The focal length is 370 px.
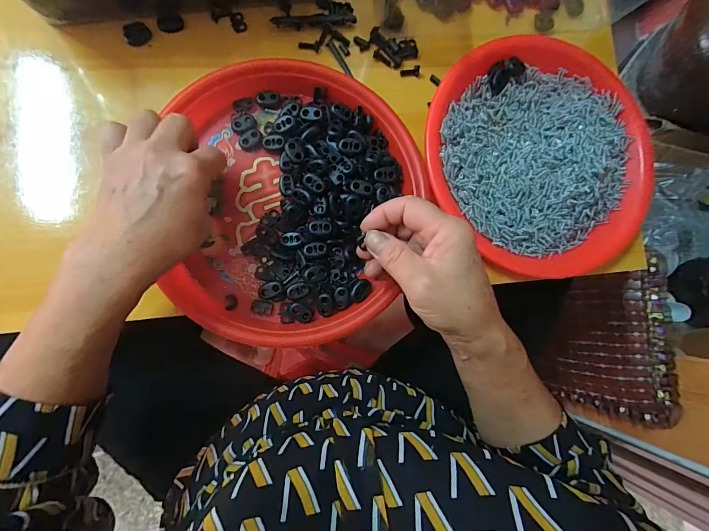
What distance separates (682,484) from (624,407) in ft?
0.447

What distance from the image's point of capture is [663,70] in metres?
0.822

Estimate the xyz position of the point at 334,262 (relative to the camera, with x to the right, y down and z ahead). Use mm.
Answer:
(-17, -3, 325)

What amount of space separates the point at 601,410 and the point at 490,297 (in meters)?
0.725

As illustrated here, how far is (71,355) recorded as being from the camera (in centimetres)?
22.0

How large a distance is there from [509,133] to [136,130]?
0.316 meters

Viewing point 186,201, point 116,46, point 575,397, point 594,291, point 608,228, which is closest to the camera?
point 186,201

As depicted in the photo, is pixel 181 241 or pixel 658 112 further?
pixel 658 112

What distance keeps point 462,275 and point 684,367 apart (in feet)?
2.375

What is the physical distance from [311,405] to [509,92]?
0.346 metres

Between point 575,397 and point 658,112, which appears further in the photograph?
point 658,112

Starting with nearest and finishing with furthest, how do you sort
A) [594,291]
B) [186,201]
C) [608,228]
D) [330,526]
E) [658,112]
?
1. [330,526]
2. [186,201]
3. [608,228]
4. [594,291]
5. [658,112]

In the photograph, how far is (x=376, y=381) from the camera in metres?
0.349

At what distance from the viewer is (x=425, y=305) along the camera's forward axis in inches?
9.53

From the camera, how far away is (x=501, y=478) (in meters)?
0.205

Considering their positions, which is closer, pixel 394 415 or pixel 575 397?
pixel 394 415

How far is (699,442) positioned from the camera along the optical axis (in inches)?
28.08

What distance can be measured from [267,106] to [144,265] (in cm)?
18.4

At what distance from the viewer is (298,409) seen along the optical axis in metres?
0.321

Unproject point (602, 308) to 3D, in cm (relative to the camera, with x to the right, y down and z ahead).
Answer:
(47.4, 8.3, 71.0)

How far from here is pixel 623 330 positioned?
680 mm

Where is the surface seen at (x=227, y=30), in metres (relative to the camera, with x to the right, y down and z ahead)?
(-0.117, -0.215, 0.341)

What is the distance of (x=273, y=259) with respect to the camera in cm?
32.2
